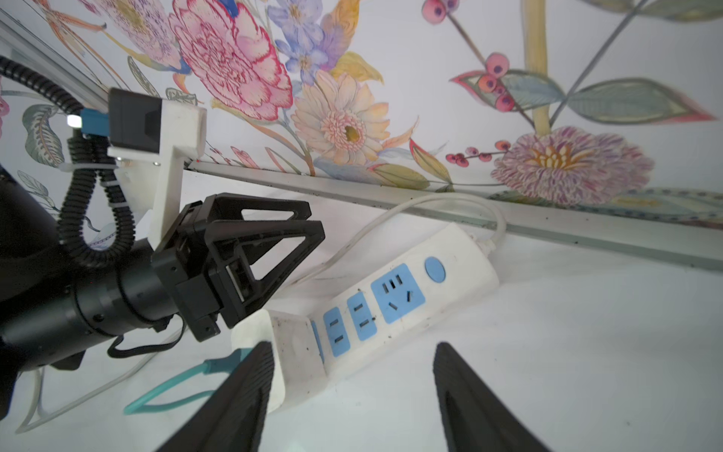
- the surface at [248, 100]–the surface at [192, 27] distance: 8 cm.
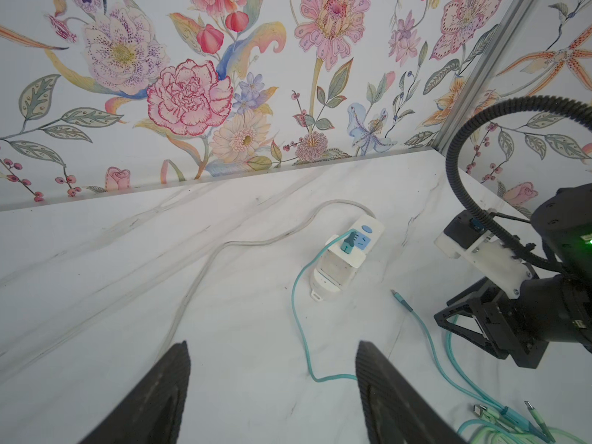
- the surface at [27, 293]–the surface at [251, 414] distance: 34 cm.
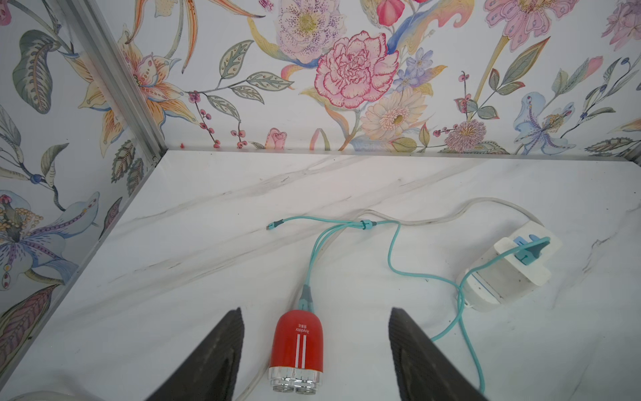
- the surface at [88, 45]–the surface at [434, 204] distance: 64 cm.
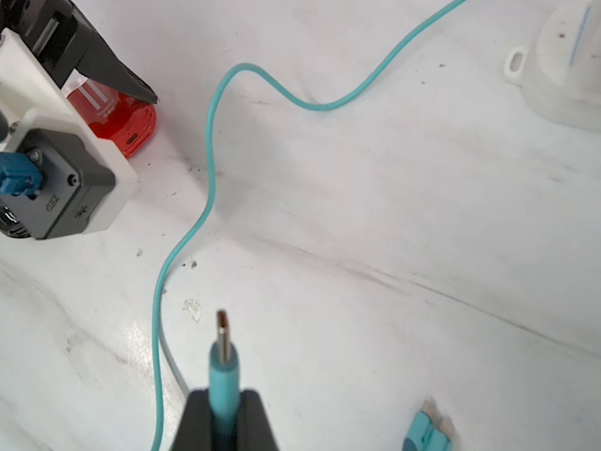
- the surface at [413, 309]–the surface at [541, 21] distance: 16 cm.
